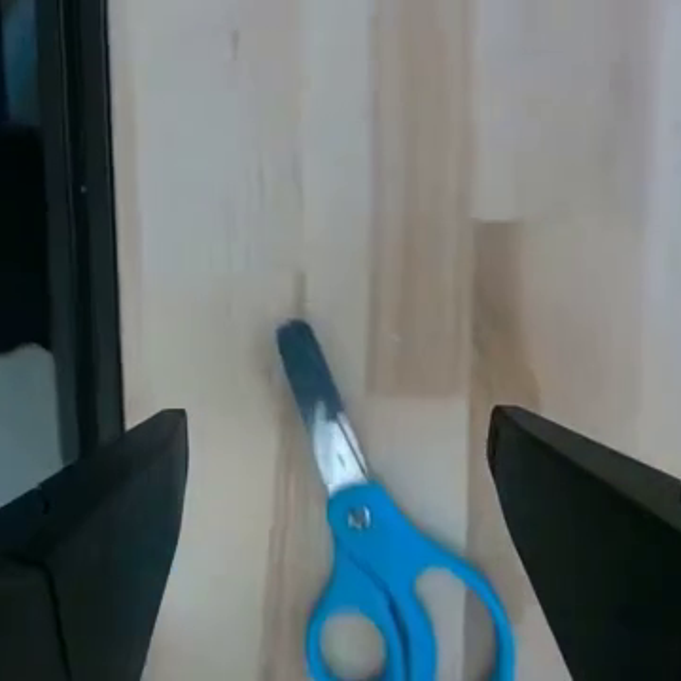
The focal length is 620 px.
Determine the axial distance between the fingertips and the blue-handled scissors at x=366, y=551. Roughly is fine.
4 centimeters from the fingertips.
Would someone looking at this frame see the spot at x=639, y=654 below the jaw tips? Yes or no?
Yes.
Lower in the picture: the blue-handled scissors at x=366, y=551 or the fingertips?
The blue-handled scissors at x=366, y=551 is lower in the picture.
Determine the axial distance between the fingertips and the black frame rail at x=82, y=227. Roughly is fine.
8 centimeters from the fingertips.
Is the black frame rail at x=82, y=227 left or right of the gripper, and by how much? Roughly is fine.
7 centimeters to the left, approximately.
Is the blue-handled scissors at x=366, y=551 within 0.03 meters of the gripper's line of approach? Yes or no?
No.
